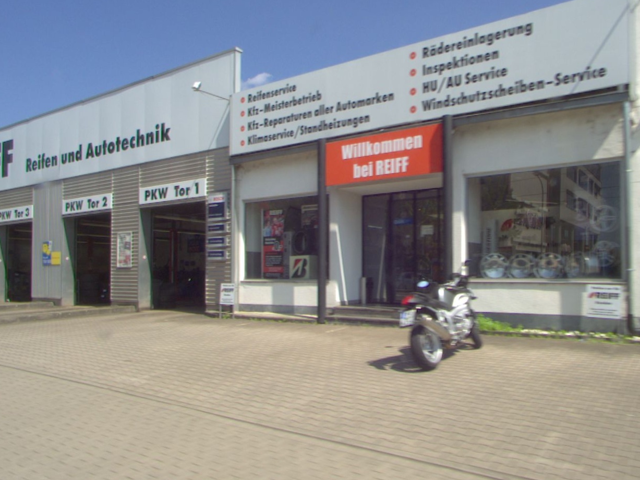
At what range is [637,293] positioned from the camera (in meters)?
7.83

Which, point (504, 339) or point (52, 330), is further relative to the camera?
point (52, 330)

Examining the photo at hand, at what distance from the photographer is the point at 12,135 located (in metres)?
21.3

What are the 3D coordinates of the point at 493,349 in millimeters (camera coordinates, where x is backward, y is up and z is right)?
(-7471, -1579, 2609)

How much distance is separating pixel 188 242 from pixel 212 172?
15780 mm

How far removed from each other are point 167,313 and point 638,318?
1106cm

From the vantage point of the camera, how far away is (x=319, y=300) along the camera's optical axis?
11.7 m

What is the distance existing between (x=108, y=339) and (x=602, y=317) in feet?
28.1

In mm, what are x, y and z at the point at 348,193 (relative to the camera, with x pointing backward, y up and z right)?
(-11954, 1038, 666)

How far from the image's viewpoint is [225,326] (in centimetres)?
1107

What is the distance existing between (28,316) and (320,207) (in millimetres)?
7884

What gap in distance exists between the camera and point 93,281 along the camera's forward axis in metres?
19.8

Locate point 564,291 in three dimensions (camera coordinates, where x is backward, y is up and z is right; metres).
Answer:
(-8.54, -0.86, 4.24)

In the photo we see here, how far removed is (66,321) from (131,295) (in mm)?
3309

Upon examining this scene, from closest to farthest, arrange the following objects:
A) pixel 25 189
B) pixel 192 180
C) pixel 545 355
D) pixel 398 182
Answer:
1. pixel 545 355
2. pixel 398 182
3. pixel 192 180
4. pixel 25 189

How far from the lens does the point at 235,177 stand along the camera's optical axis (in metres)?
13.2

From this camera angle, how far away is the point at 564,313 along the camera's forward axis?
8.53 m

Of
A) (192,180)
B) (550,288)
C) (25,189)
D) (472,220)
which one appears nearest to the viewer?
(550,288)

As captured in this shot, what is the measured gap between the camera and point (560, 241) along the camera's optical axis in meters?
18.4

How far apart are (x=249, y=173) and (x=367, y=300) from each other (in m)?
4.42

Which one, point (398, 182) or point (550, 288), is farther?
point (398, 182)

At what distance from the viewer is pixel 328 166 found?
37.0 ft

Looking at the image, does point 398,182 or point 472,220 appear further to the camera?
point 398,182
